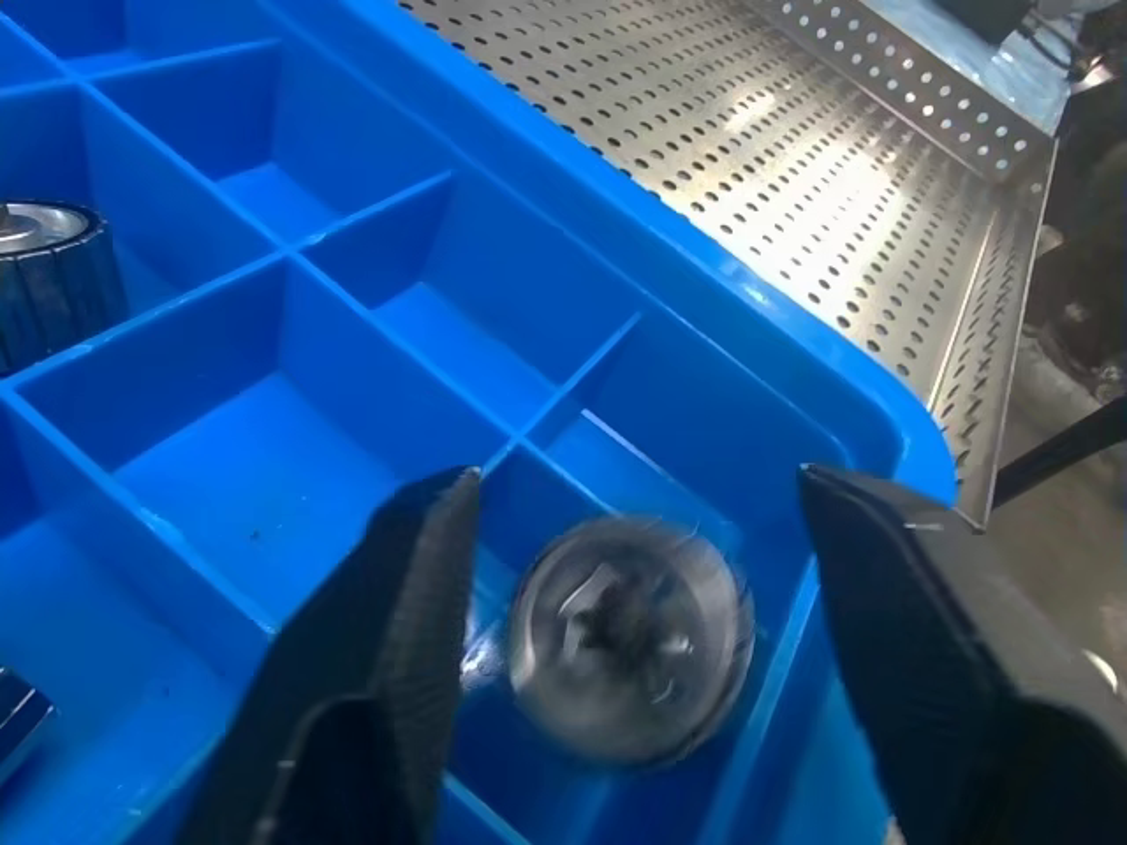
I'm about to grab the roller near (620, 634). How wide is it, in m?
Approximately 0.036 meters.
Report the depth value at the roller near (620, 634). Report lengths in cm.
Roughly 10.5 centimeters.
